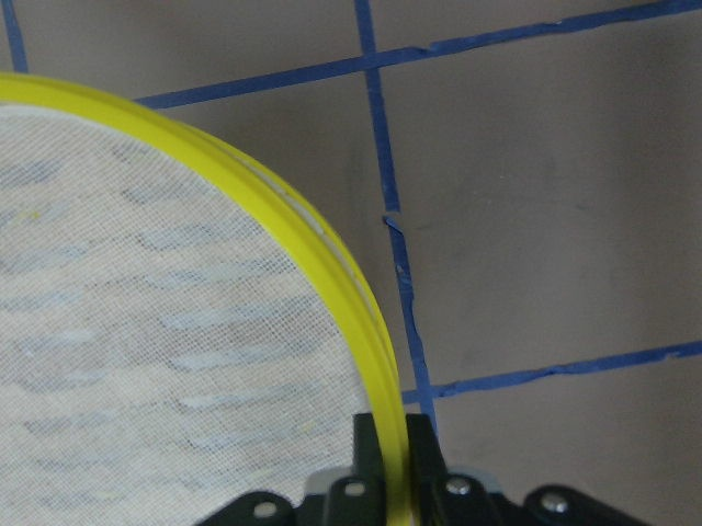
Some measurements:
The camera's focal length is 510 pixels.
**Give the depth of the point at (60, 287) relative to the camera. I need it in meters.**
0.154 meters.

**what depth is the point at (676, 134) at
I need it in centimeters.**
34.9 centimeters.

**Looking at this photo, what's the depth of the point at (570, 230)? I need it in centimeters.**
35.6 centimeters.

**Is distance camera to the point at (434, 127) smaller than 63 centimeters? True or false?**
True.

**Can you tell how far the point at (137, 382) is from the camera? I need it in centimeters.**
16.0 centimeters.

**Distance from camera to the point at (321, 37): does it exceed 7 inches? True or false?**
True.

